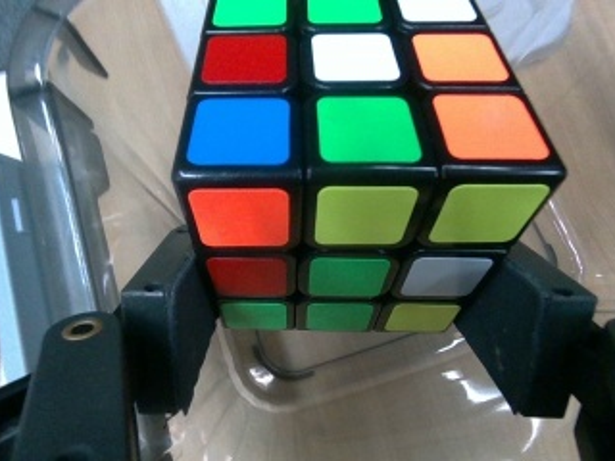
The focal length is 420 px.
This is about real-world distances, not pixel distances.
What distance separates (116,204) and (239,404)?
124 mm

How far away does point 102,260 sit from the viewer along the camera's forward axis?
0.370ft

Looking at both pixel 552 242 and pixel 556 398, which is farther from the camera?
pixel 552 242

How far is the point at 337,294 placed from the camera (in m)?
0.09

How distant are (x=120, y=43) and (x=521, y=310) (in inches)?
10.32

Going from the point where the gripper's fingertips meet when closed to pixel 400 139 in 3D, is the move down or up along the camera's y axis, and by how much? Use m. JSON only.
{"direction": "up", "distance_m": 0.020}

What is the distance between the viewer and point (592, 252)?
24.0cm

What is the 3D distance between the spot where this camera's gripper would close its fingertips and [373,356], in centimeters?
12.2

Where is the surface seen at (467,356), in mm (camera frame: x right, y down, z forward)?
(83, 66, 220)

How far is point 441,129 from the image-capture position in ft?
0.21

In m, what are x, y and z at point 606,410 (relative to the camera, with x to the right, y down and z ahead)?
(0.045, 0.027, 0.064)

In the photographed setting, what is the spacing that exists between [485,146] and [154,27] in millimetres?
250

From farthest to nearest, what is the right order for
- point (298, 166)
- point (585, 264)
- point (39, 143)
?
point (585, 264), point (39, 143), point (298, 166)

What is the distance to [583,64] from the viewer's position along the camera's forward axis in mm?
270

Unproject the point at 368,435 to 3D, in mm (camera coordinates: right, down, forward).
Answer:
(30, 101, 206)

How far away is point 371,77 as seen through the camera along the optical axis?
2.81 inches

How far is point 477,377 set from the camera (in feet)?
0.71

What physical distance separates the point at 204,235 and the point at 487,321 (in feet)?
0.19

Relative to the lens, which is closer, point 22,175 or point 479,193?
point 479,193

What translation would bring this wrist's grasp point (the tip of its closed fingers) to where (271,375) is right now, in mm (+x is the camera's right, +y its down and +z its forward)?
(-23, 66, 96)

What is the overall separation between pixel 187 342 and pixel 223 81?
0.154ft

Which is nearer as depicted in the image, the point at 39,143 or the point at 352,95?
the point at 352,95

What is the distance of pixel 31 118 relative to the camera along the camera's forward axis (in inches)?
4.00

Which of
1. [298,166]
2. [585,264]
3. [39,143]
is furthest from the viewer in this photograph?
[585,264]

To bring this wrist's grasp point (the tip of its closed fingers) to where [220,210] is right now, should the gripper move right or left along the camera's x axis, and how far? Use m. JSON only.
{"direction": "left", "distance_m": 0.019}

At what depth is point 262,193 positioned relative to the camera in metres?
0.06

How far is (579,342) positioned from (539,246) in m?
0.19
